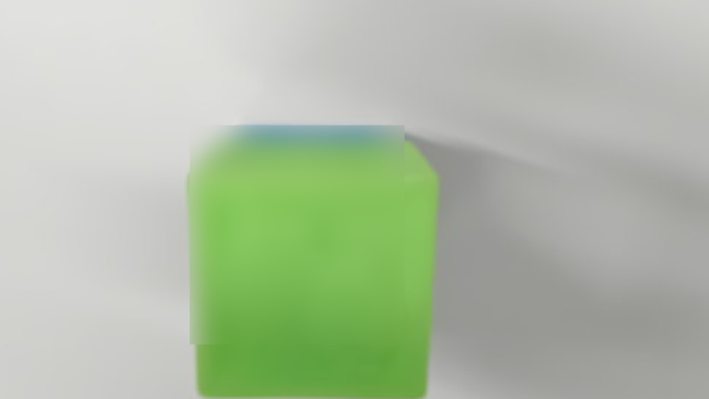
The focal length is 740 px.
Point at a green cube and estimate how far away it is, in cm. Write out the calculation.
Position in the image: (314, 217)
Edges: (191, 262), (433, 262)
Size in the image = 433 − 191 = 242 px
Physical size ≈ 5.3 cm
Depth = focal length × physical size ÷ size in the image = 740 × 5.3 ÷ 242 = 16.2 cm
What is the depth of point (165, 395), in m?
0.284
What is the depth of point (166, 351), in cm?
27.9
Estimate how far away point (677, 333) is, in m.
0.275
